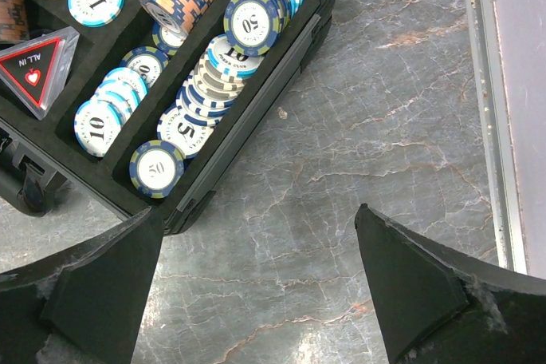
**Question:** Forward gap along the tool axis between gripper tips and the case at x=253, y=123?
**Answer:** 9.8 centimeters

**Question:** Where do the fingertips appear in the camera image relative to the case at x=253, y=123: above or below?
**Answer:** below

